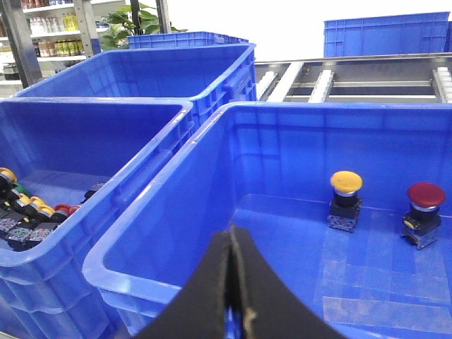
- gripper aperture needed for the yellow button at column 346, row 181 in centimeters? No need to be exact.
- Maybe 4 cm.
